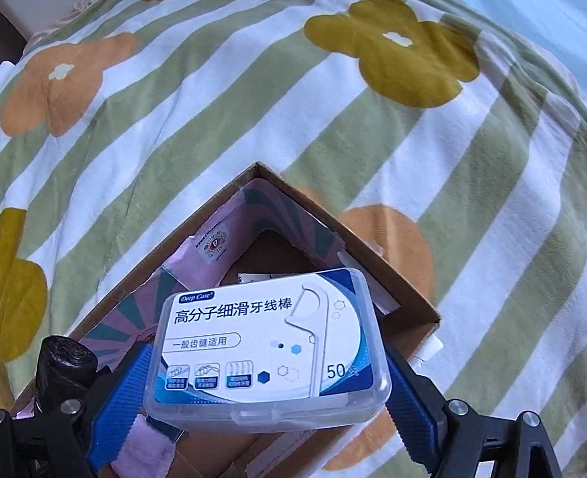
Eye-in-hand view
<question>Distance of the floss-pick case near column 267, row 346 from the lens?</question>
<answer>9.0 centimeters</answer>
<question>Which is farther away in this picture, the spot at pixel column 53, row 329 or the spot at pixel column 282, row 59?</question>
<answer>The spot at pixel column 282, row 59</answer>
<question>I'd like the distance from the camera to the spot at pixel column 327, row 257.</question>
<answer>22.6 centimeters</answer>
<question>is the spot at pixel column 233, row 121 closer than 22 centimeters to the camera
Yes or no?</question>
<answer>No</answer>
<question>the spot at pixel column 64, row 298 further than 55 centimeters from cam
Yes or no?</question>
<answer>No</answer>
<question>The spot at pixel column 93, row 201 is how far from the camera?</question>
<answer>29.1 centimeters</answer>
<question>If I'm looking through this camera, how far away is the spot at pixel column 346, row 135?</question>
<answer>29.8 centimeters</answer>
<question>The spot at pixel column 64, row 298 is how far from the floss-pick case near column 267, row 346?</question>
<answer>30.4 centimeters</answer>
